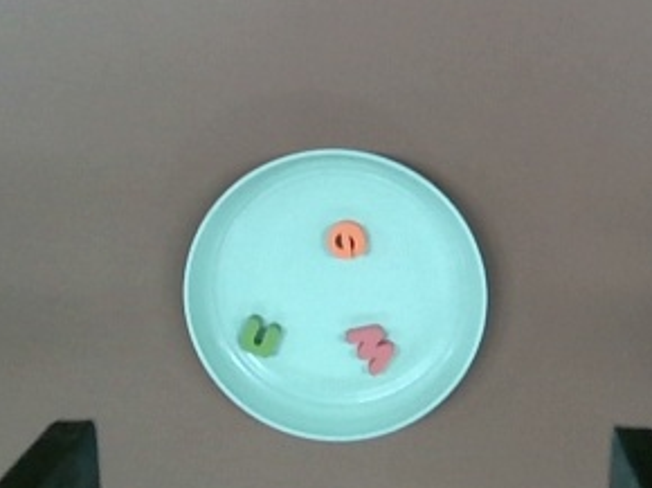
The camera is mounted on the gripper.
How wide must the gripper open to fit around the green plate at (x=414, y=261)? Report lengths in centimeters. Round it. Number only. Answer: 20
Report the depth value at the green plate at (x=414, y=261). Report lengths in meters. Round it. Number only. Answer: 0.58
